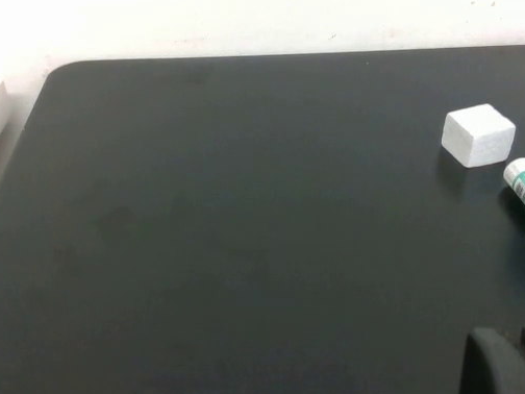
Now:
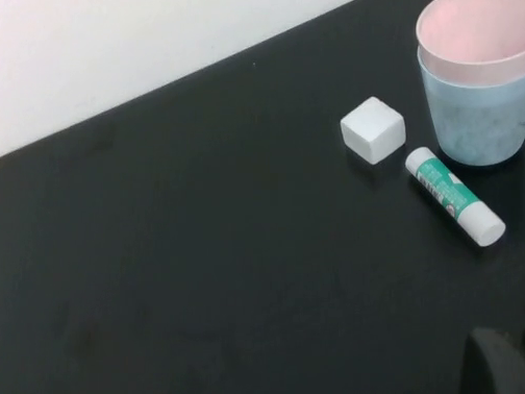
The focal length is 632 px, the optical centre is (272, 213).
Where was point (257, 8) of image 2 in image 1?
[389, 16]
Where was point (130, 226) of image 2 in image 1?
[197, 143]
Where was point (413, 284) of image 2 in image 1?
[483, 272]
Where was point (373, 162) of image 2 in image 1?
[468, 164]
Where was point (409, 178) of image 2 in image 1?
[503, 190]
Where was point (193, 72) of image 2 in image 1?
[304, 54]
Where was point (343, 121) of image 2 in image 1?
[450, 114]
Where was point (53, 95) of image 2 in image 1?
[169, 19]
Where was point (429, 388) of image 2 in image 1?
hidden
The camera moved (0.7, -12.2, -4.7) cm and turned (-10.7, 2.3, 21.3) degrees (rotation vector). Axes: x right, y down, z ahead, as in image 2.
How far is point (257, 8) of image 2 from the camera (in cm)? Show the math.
Match in image 1: (389, 16)
Lens distortion: small
Corrected for the turn = (389, 16) rotated by (10.7, -2.3, -21.3) degrees = (264, -147)
Parallax in y = -147 - 8 = -155 px
Pixels from centre = -147 - 213 = -360 px
Depth = (focal length × move down - pixels from centre × move ahead) / parallax = (632 × (-12.2) - (-360) × (-4.7)) / (-155) = (-7710.4 - 1692) / (-155) = -9402.4 / (-155) = 60.7 cm
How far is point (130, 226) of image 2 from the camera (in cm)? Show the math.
Match in image 1: (197, 143)
Lens distortion: small
Corrected for the turn = (197, 143) rotated by (10.7, -2.3, -21.3) degrees = (125, 60)
Parallax in y = 60 - 226 = -166 px
Pixels from centre = 60 - 213 = -153 px
Depth = (focal length × move down - pixels from centre × move ahead) / parallax = (632 × (-12.2) - (-153) × (-4.7)) / (-166) = (-7710.4 - 719.1) / (-166) = -8429.5 / (-166) = 50.8 cm
